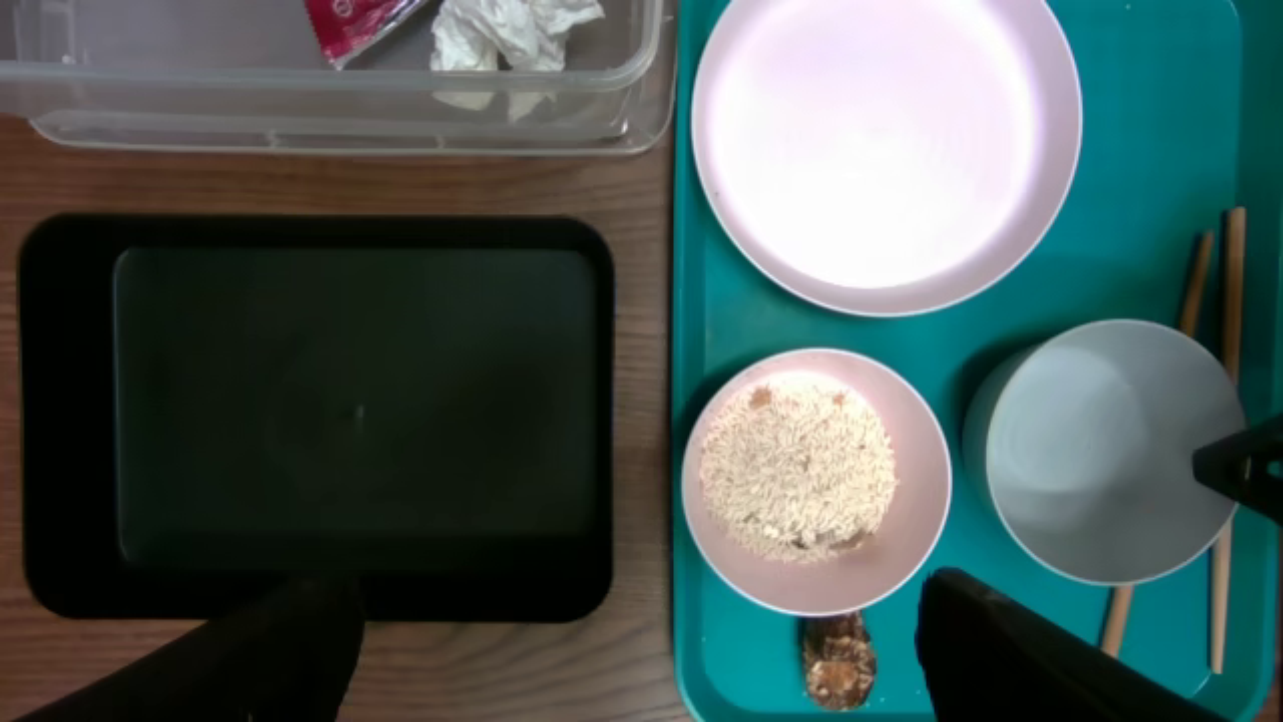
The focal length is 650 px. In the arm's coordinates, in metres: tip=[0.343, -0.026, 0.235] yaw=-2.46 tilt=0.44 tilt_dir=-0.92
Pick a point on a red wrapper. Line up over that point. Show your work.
Red wrapper: pixel (341, 31)
Where the gripper would land: (634, 422)
Error right in the image ≈ -0.134 m
Error up in the image ≈ 0.179 m
Image right, in the arm's axes = (cos(yaw), sin(yaw)) = (cos(-2.46), sin(-2.46)) = (-0.777, -0.630)
Image up, in the arm's axes = (-sin(yaw), cos(yaw)) = (0.630, -0.777)
Move = error right · image right + error up · image up = -0.134 · (-0.777, -0.630) + 0.179 · (0.630, -0.777) = (0.217, -0.055) m
Target = tip + move = (0.343, -0.026) + (0.217, -0.055) = (0.560, -0.081) m
Length of the move = √(0.217² + (-0.055)²) = 0.224 m
Lined up already (within 0.02 m)? 0.224 ≥ 0.02, so no
